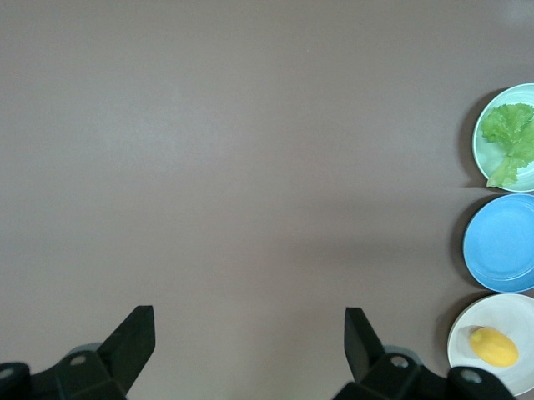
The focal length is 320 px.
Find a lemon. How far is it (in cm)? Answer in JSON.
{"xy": [492, 348], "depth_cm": 61.9}
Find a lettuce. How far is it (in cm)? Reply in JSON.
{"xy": [511, 138], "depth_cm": 59.6}
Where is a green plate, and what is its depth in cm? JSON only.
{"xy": [492, 157], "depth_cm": 61.8}
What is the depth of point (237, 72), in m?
0.599
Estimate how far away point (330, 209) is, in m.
0.634
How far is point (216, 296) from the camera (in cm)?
65.5
